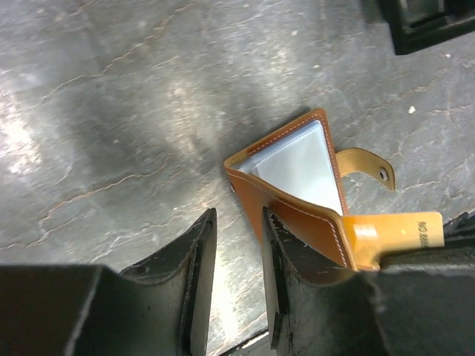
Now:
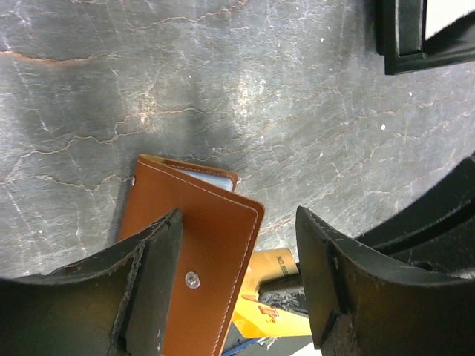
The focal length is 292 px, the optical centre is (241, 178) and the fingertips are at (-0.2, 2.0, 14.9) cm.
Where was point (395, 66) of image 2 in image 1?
[407, 43]
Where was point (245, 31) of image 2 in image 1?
[176, 61]
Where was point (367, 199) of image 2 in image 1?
[402, 197]
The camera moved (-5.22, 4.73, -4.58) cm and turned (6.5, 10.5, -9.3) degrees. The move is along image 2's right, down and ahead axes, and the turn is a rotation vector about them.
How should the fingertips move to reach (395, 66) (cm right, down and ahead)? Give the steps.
Match in image 1: (407, 43)
Lens distortion: small
Without the rotation = (407, 43) rotated by (-6.5, -10.5, 9.3) degrees = (352, 111)
Shift in y = 111 - 66 = 45 px
Pixels from centre = 111 - 178 = -67 px
Depth = (focal length × move down - pixels from centre × move ahead) / shift = (292 × 4.73 - (-67) × (-4.58)) / 45 = (1381.16 - 306.86) / 45 = 1074.3 / 45 = 23.9 cm
Right of the camera ≈ 12.8 cm
Down from the camera ≈ -9.3 cm
From the fingertips = (right, down, depth) - fingertips = (12.8, -9.3, 23.9) - (-0.2, 2.0, 14.9) = (13.0, -11.3, 9.0) cm
Between the fingers? no
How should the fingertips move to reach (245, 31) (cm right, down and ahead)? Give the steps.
Match in image 1: (176, 61)
Lens distortion: small
Without the rotation = (176, 61) rotated by (-6.5, -10.5, 9.3) degrees = (139, 80)
Shift in x = 139 - 245 = -106 px
Pixels from centre = 139 - 241 = -102 px
Depth = (focal length × move right - pixels from centre × move ahead) / shift = (292 × (-5.22) - (-102) × (-4.58)) / (-106) = (-1524.24 - 467.16) / (-106) = -1991.4 / (-106) = 18.8 cm
Right of the camera = (x - centre x) × depth / focal length = (245 - 241) × 18.8 / 292 = 0.3 cm
Down from the camera = (y - centre y) × depth / focal length = (31 - 178) × 18.8 / 292 = -9.5 cm
From the fingertips = (right, down, depth) - fingertips = (0.3, -9.5, 18.8) - (-0.2, 2.0, 14.9) = (0.5, -11.5, 3.9) cm
Between the fingers? no
